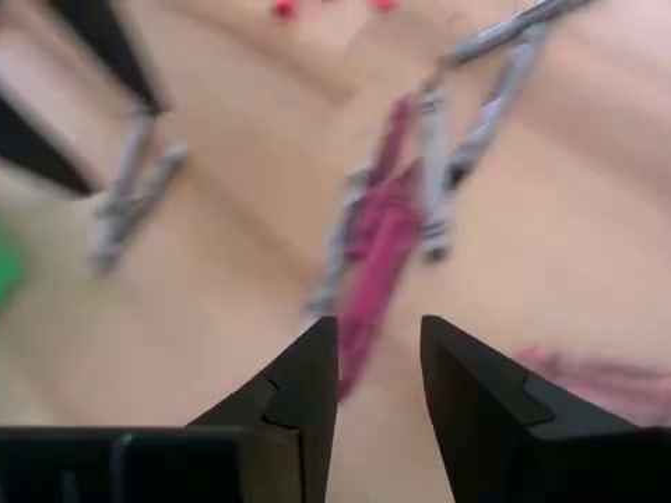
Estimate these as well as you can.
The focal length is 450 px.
Tell me the distance between the point at (530, 273) and the point at (343, 296). Measure in mm.
I'd say 79 millimeters.
Which sits in front relative to the camera, the point at (343, 296) or the point at (494, 366)?
The point at (494, 366), it seems.
Which object lies further away from the lens, the point at (141, 155) or the point at (530, 273)?
The point at (141, 155), I'd say.
Looking at this photo, what's the depth of the point at (656, 201) in mm?
179 millimeters, roughly.
ok so the point at (594, 331) and the point at (580, 34), which one is further away from the camera in this shot
That would be the point at (580, 34).
how far apart the point at (141, 155) and the point at (594, 331)
Measure in mm.
240 millimeters or so.
Length of the straight line joining the point at (494, 366) and the point at (580, 34) in mm?
Approximately 199 millimeters.
